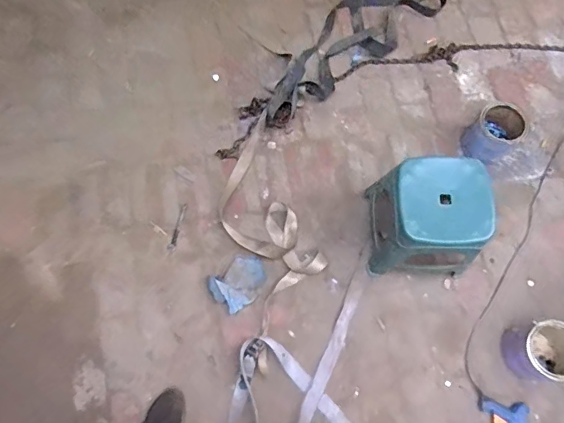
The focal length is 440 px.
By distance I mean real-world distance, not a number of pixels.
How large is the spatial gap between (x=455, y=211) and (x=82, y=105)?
56.88 inches

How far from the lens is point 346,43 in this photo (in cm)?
167.4

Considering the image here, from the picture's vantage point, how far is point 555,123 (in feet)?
5.17

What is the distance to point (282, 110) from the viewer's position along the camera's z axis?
1.56 m

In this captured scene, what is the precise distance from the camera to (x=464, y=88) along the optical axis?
1.63m

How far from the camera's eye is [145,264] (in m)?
1.48

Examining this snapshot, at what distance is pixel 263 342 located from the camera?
138.0 cm

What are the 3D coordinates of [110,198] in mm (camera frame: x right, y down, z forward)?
(-607, -45, 1531)

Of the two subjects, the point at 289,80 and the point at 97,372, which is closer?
the point at 97,372

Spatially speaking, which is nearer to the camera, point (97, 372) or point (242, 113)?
point (97, 372)

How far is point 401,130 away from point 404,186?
0.49 m

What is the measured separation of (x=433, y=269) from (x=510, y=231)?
287 millimetres

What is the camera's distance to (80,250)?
1.49 m

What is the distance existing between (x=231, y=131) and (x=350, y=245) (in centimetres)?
59.1

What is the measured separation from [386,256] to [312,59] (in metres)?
0.80

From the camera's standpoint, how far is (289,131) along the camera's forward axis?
1596 mm

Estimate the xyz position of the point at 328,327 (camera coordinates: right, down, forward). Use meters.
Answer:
(0.145, 0.366, 1.398)

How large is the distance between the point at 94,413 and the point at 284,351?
618 millimetres

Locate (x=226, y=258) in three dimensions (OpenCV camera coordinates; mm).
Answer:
(-188, 160, 1481)

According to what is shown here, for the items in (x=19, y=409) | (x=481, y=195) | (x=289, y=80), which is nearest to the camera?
(x=481, y=195)

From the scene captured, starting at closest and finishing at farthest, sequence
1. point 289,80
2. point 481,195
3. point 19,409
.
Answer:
point 481,195 < point 19,409 < point 289,80

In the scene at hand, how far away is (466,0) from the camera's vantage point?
1736mm
